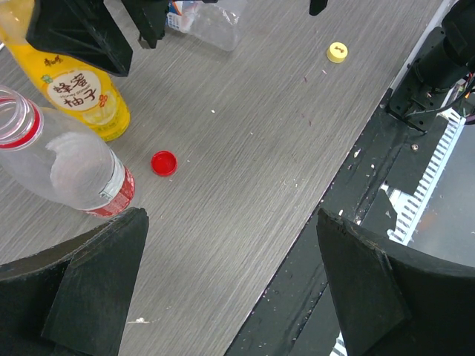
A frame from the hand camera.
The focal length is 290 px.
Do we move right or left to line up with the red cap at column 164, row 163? left
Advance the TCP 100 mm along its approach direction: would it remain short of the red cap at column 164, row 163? yes
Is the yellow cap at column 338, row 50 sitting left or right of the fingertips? right
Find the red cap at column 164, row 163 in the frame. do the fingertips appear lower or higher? lower
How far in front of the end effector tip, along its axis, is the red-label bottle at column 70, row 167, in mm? 48 mm
